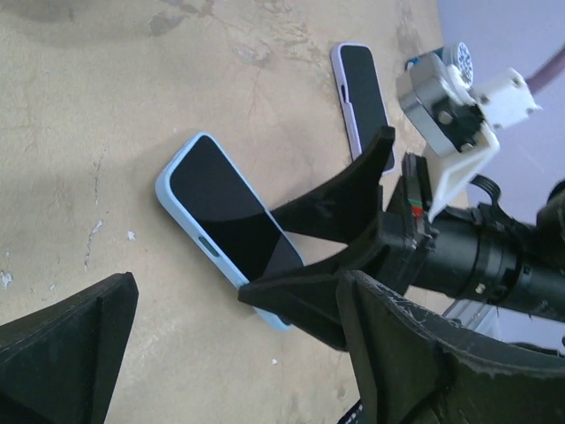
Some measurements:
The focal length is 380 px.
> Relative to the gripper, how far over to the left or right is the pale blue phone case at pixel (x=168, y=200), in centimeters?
4.9 centimeters to the left
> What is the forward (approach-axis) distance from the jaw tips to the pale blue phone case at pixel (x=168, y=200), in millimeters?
86 millimeters
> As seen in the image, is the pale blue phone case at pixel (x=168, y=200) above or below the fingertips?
above
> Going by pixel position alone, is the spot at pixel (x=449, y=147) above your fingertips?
yes
